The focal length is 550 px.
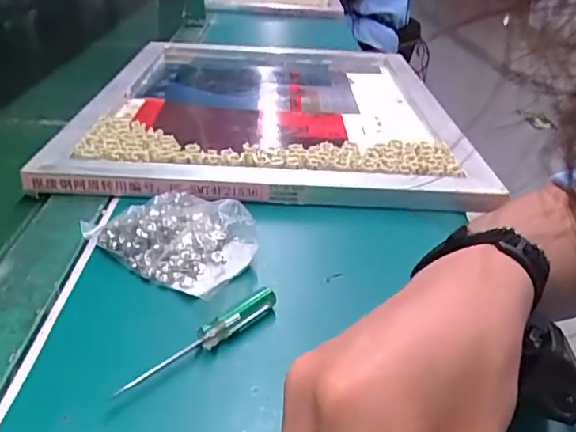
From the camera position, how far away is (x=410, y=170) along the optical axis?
496mm

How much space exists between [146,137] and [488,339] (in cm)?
39.5

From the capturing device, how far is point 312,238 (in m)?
0.48

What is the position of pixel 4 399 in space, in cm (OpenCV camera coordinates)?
(-14.5, 9.4, 28.1)

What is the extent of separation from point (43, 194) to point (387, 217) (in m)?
0.29

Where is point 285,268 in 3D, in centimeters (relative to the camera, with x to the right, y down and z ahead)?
(-0.2, 4.6, 48.6)

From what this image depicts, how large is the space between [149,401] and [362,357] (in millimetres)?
142

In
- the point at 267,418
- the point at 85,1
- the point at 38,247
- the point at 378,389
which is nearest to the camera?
the point at 378,389

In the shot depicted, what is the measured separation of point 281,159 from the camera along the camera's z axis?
1.638 feet

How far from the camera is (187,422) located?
0.897 ft

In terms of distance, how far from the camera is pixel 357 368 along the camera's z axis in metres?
0.18

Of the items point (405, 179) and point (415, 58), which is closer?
point (405, 179)

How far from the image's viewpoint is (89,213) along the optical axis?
1.456 feet

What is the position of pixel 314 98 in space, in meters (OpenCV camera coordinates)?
(0.035, -0.155, 0.725)

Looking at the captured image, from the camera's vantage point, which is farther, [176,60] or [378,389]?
[176,60]

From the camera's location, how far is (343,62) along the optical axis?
0.85 metres

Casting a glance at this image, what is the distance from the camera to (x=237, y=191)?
0.47m

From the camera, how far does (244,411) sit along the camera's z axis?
0.931 ft

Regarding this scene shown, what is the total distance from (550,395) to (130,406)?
0.20 metres

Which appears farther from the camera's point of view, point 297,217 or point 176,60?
point 176,60

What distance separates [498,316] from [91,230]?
0.30m

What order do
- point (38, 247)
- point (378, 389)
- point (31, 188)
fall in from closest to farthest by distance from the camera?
point (378, 389)
point (38, 247)
point (31, 188)

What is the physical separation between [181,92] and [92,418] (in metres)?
0.49
